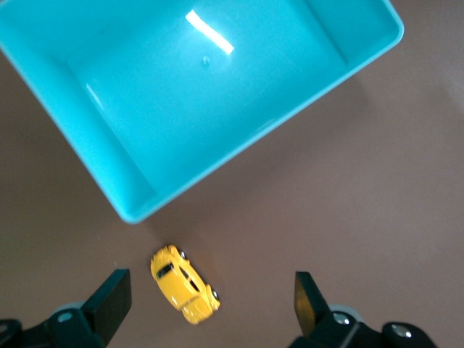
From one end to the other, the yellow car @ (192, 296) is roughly 0.11 metres.
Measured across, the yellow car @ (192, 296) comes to 0.05 metres.
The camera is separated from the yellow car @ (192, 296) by 0.35 metres.
